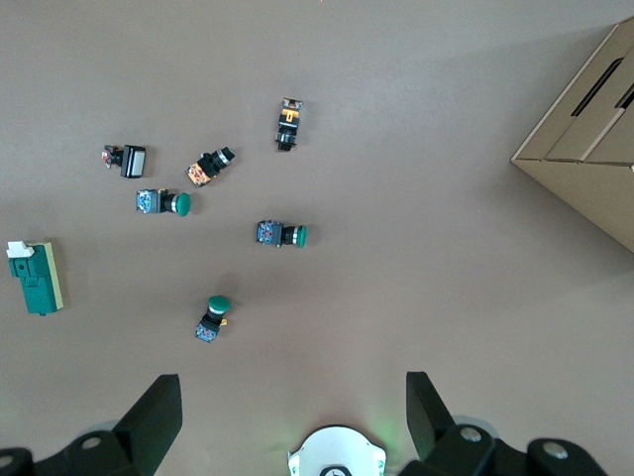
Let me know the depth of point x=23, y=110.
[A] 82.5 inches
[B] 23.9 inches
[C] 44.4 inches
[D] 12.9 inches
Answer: B
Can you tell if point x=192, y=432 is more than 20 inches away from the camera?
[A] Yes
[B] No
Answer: A
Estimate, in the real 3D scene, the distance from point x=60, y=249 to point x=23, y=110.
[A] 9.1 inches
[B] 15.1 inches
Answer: A
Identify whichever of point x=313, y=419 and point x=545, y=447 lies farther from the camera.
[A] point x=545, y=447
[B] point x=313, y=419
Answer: B
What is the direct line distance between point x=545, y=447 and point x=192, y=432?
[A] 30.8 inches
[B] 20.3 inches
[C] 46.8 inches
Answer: A
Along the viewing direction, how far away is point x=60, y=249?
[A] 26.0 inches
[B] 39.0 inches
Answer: A
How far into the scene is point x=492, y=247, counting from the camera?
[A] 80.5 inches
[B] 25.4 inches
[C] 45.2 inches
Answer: B
